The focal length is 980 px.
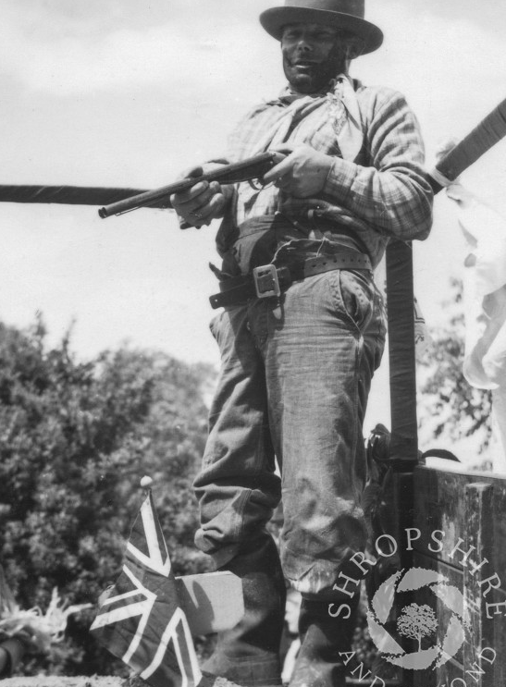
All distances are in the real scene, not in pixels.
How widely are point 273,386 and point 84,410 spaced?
20.9 feet

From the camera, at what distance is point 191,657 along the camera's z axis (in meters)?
2.36

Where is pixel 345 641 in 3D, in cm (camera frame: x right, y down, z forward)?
(24, 77, 252)

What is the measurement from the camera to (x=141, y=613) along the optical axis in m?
2.43

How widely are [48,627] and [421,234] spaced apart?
4.82 metres

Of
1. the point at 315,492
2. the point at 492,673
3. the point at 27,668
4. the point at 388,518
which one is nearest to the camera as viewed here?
the point at 492,673

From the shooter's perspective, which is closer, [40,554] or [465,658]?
[465,658]

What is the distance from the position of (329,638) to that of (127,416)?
6912mm

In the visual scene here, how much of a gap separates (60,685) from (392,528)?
107 centimetres

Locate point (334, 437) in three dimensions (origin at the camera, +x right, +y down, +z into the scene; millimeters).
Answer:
(205, 238, 2469)

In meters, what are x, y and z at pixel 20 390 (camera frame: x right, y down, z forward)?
(-2.02, 0.41, 8.51)

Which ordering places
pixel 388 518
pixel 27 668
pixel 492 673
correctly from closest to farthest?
pixel 492 673 → pixel 388 518 → pixel 27 668

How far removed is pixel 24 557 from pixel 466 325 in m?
5.72

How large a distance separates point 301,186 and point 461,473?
2.77 feet

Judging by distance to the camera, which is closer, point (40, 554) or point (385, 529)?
point (385, 529)

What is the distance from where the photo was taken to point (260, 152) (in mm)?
2846

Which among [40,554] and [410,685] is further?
[40,554]

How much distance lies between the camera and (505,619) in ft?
6.57

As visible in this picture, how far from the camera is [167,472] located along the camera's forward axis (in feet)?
32.6

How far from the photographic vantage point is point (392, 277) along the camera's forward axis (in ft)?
10.2

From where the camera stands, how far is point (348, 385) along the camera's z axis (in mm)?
2517

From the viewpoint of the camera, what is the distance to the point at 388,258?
3.11m

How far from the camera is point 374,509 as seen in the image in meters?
2.92
